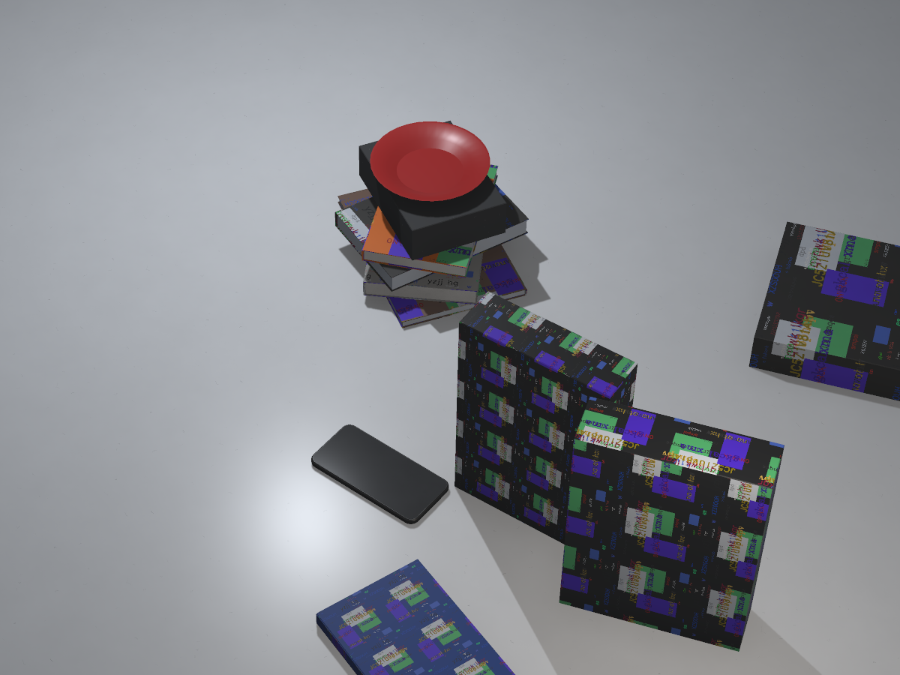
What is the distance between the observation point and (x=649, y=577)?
209.0cm

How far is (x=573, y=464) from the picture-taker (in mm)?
2004

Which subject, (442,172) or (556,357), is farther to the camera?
(442,172)

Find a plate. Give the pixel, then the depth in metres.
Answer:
(430, 161), 2.460 metres

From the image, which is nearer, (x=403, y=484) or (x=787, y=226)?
(x=403, y=484)

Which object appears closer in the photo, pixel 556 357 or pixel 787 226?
pixel 556 357

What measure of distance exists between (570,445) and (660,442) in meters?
0.154

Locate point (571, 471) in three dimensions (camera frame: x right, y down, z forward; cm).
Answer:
(12.0, 13.2, 201.2)

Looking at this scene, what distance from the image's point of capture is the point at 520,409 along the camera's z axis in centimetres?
211.7

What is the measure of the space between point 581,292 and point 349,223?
0.295 metres

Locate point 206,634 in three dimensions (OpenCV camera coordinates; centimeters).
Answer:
(-25.4, 31.0, 213.6)

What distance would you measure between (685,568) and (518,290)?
53.0 centimetres

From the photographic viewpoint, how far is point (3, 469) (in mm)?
2285

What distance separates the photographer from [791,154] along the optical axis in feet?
8.771

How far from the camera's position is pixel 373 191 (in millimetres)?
2484

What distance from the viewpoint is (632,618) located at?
7.045 ft

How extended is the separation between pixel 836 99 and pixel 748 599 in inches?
36.61

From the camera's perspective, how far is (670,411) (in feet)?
7.744
